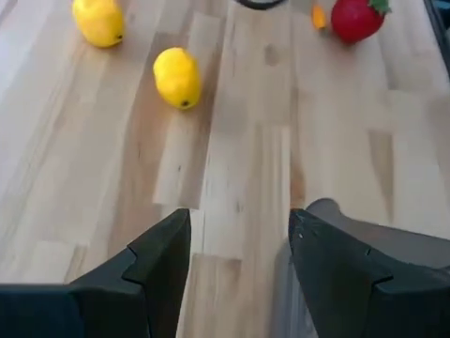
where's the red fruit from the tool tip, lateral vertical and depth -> Right by 6.6 in, up by 4.0 in, forward by 12.9 in.
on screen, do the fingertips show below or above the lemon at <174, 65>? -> Below.
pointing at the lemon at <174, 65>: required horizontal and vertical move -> Left by 2.0 in, up by 2.0 in.
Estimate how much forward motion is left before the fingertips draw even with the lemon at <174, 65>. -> About 8.7 in.
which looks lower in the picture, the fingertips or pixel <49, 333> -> Pixel <49, 333>.
